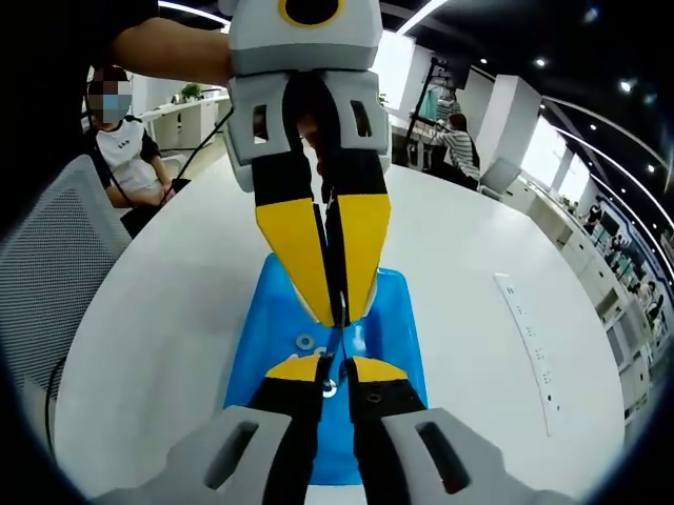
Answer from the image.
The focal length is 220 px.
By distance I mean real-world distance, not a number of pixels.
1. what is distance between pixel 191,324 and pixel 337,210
Approximately 0.179 m.
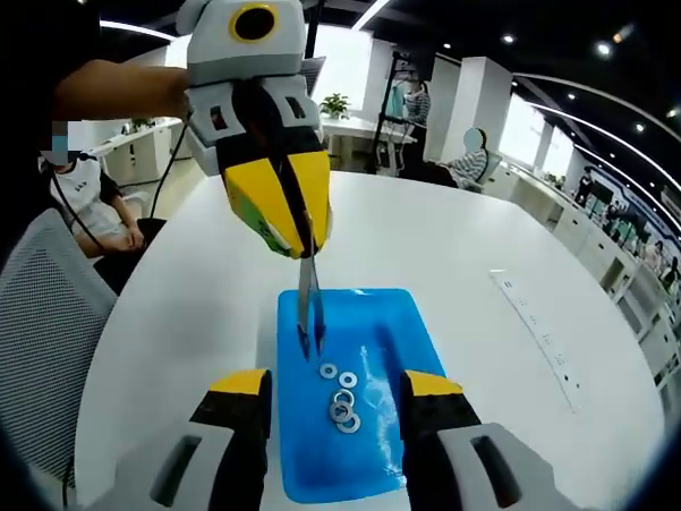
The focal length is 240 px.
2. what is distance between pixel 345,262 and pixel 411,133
Approximately 2.182 m.
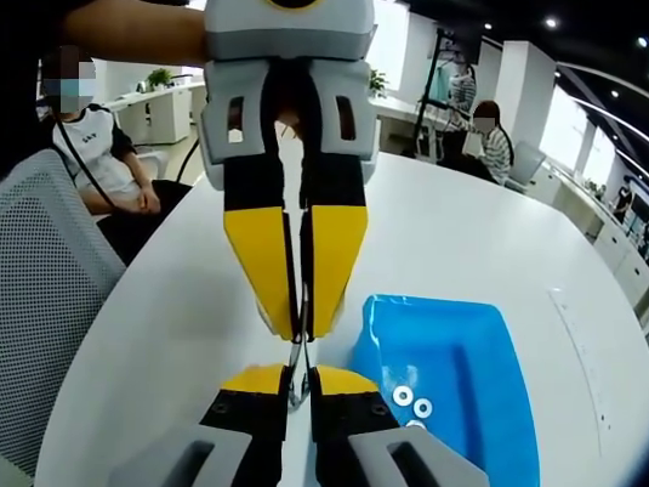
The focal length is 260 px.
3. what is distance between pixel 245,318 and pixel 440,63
Approximately 1.960 m.
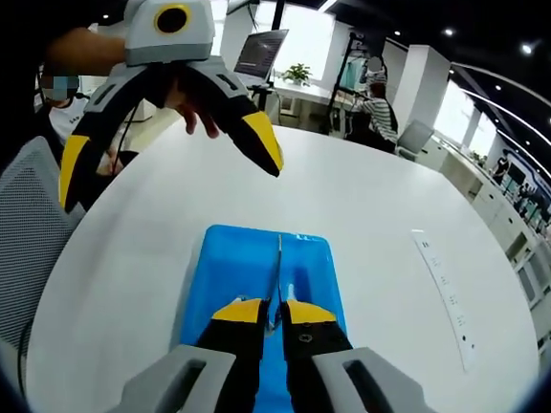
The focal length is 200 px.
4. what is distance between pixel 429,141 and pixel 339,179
Approximately 3.004 m.
